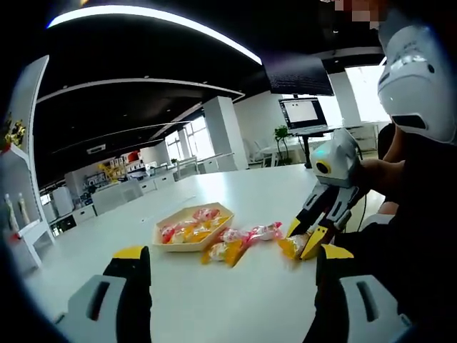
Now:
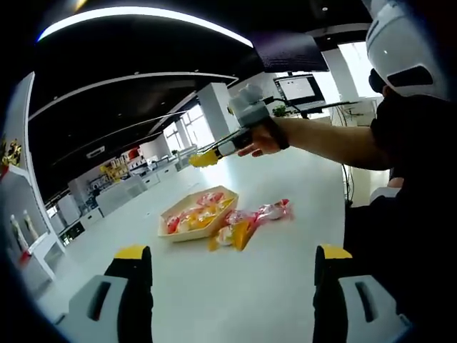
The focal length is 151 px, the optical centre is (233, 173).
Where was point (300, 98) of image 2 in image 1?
[303, 122]
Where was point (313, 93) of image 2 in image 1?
[316, 117]
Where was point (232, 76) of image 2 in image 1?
[238, 92]
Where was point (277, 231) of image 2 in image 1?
[268, 251]
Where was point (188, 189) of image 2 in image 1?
[185, 201]
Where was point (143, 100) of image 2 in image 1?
[149, 105]
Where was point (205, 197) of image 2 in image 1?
[201, 212]
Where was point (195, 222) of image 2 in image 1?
[190, 235]
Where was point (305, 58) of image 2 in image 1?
[312, 81]
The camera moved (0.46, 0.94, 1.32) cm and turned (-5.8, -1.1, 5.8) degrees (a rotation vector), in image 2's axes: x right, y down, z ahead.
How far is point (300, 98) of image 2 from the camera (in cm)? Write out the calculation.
Match in image 1: (303, 122)
Lens distortion: too large to triangulate
Depth by eye ~ 83.4 cm
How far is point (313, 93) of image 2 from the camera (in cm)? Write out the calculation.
Match in image 1: (316, 117)
Lens distortion: too large to triangulate
Depth by eye ~ 83.1 cm
